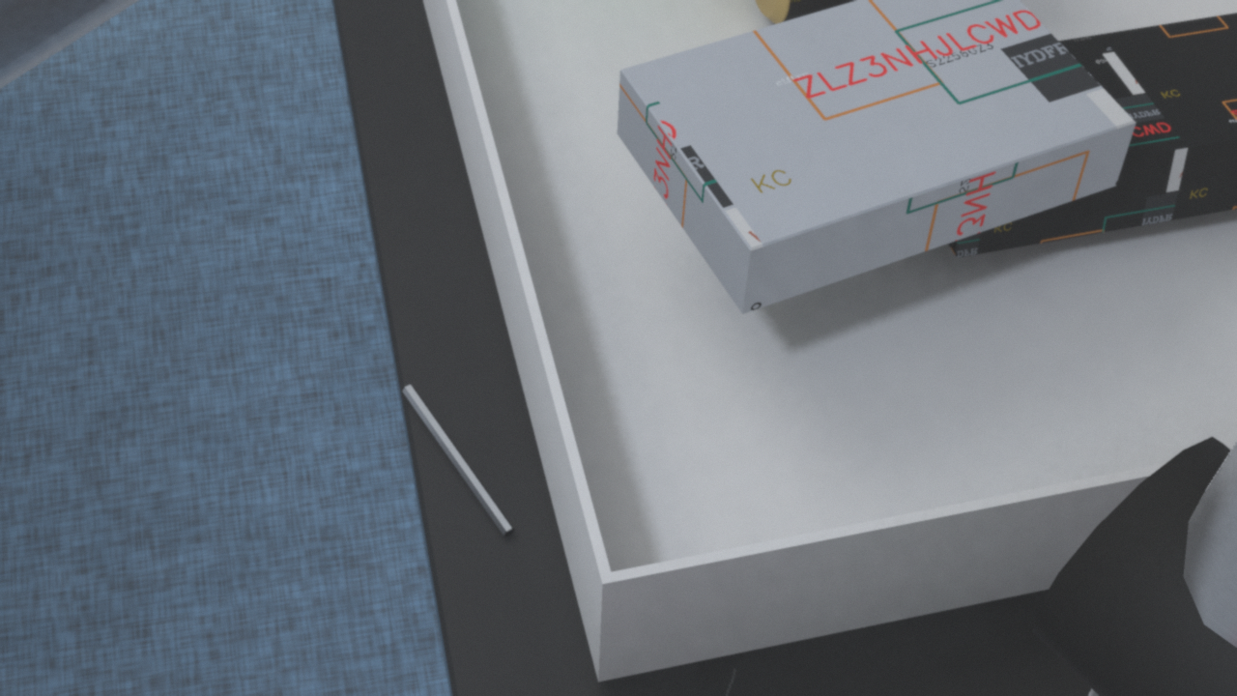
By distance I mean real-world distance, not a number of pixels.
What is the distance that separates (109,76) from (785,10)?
1.26 meters

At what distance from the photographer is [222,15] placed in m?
2.06

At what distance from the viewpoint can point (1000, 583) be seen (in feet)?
2.44

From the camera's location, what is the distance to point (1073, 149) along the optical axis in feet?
2.54

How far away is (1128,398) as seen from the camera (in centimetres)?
81.1

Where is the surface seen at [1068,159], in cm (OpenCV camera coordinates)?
(18.1, -7.6, 77.7)

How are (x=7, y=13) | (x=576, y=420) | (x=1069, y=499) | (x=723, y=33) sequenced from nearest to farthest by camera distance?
(x=7, y=13) → (x=1069, y=499) → (x=576, y=420) → (x=723, y=33)

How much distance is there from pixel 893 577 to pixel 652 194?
9.18 inches

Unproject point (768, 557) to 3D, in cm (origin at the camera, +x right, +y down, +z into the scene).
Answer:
(5.3, 7.4, 68.3)

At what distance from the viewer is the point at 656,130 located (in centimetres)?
77.3

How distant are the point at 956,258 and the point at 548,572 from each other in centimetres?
23.8

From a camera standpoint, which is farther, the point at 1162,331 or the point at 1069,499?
the point at 1162,331

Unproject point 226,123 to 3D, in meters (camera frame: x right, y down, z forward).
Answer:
(-0.401, -0.230, 1.974)

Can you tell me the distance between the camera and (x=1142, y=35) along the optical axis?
2.899ft

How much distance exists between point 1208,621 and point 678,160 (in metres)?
0.33

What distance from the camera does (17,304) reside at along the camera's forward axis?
1831 millimetres

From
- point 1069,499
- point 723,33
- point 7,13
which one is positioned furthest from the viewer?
point 723,33

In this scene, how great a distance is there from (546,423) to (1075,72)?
264 mm

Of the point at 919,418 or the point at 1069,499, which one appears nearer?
the point at 1069,499

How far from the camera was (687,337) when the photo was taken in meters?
0.82

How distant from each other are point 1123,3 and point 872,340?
25.3 centimetres

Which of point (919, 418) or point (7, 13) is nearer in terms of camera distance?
point (7, 13)

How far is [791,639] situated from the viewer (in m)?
0.74
